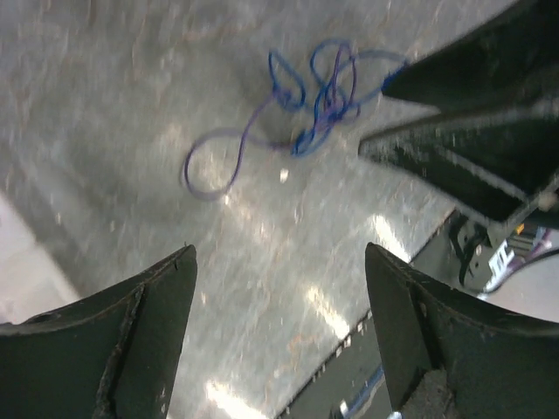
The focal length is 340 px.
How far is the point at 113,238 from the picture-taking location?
19.2cm

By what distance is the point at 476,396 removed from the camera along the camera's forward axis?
6.6 centimetres

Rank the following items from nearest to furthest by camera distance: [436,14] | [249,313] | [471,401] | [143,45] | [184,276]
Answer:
[471,401] → [184,276] → [143,45] → [249,313] → [436,14]

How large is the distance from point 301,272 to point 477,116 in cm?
16.4

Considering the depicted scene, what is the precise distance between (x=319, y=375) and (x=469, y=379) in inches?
9.58

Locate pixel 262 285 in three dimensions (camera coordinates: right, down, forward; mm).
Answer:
(-16, 54, 245)

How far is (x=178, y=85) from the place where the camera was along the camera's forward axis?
19.6 centimetres

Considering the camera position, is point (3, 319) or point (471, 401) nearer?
point (471, 401)

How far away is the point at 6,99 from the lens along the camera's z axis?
0.523ft

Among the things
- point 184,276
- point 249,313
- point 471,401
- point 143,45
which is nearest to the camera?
point 471,401

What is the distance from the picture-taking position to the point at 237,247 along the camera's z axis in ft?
0.756

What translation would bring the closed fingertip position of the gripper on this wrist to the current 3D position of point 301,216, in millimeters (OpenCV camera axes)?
(15, -15, 103)

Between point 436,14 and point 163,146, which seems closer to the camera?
point 163,146

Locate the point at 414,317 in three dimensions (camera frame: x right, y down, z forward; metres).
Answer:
(0.036, 0.030, 0.094)

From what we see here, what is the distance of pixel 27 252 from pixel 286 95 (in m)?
0.169

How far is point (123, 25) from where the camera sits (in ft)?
0.583

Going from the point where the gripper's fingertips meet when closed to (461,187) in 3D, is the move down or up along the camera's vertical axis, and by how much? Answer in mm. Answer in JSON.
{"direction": "up", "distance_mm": 31}

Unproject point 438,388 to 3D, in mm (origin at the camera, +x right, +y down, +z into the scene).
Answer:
(36, 42, 80)

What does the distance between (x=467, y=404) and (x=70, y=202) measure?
0.627 ft

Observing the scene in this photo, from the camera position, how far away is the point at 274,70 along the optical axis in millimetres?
223

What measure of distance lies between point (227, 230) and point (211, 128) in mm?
66

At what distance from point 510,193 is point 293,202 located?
0.438 feet

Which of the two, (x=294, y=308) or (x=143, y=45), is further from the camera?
(x=294, y=308)

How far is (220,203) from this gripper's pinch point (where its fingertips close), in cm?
8.4

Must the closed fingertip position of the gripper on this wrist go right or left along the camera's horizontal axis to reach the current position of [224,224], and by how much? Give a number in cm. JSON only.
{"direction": "left", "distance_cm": 3.7}

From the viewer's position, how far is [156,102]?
19.2cm

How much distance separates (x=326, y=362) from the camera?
0.288 meters
